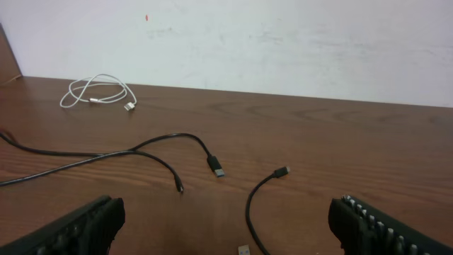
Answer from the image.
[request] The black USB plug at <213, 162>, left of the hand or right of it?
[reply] Left
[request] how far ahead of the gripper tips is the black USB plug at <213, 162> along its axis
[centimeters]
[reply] About 22.6 cm
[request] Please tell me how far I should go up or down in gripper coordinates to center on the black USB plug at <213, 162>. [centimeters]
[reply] 13.4 cm down
